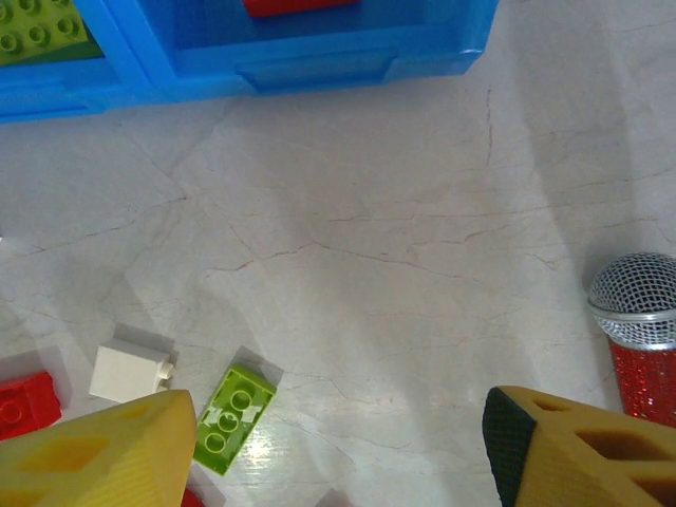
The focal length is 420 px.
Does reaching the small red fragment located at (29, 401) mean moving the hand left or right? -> Left!
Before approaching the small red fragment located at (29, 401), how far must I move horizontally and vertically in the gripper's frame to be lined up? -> The gripper should go 18.1 cm left and 11.2 cm down.
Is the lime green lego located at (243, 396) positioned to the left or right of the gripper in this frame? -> Left.
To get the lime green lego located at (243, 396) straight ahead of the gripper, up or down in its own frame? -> In gripper coordinates, the vertical direction toward the lime green lego located at (243, 396) is down.
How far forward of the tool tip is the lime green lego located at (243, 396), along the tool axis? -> About 12.1 cm.
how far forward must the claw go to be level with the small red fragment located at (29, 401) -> 11.0 cm along the approach axis.
